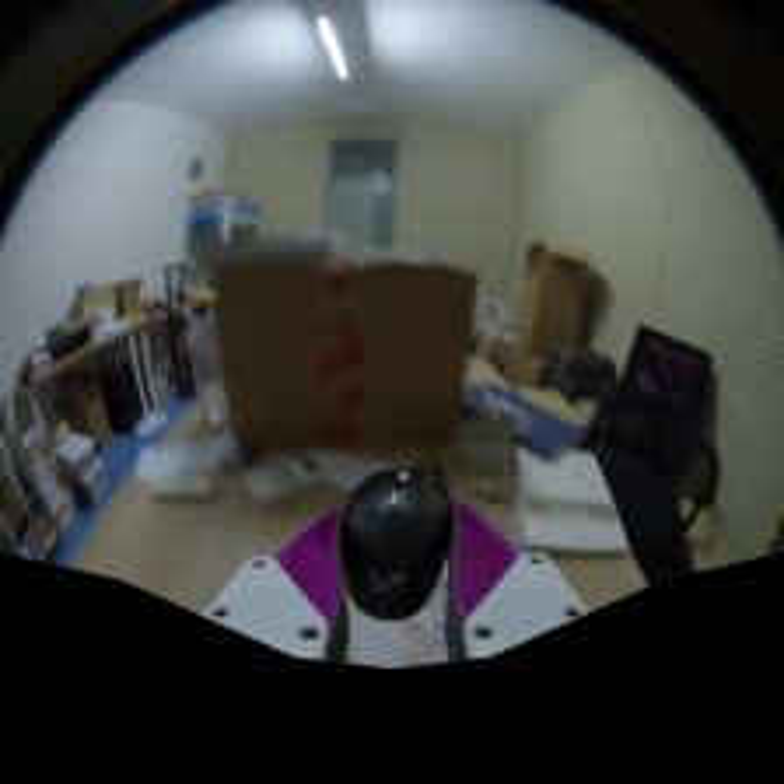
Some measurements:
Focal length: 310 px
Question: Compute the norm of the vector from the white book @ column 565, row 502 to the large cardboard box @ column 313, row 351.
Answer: 45.4 cm.

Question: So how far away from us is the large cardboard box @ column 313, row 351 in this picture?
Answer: 45.7 cm.

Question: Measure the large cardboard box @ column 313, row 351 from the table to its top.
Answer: 32.8 cm.

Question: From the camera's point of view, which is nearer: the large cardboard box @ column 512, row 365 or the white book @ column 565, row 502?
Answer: The white book.

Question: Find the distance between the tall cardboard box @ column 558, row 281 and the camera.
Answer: 178.2 cm.

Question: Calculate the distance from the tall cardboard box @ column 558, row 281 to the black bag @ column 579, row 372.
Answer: 68.5 cm.

